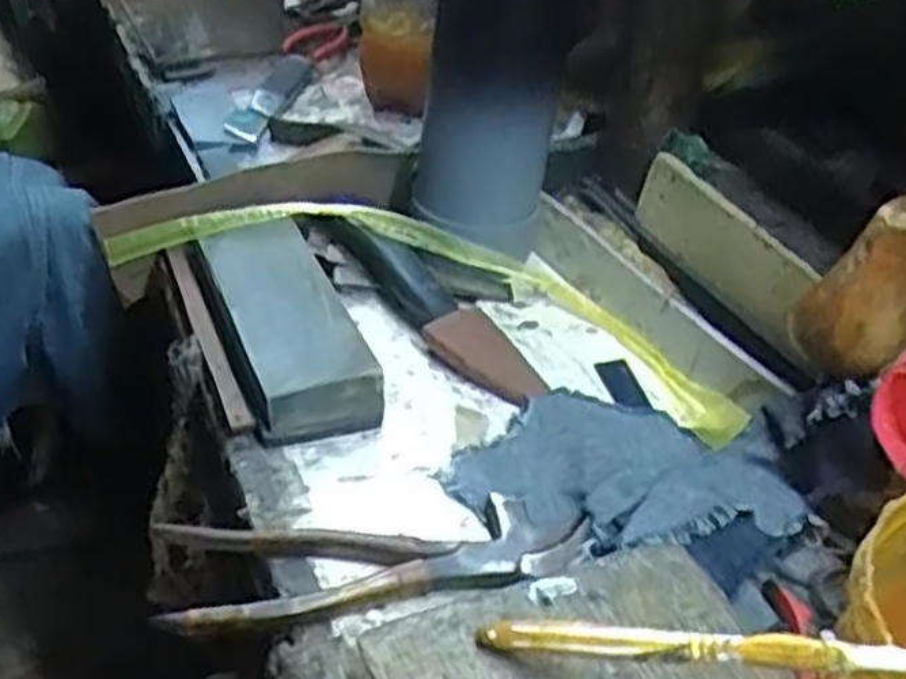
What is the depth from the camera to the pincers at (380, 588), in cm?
42.3
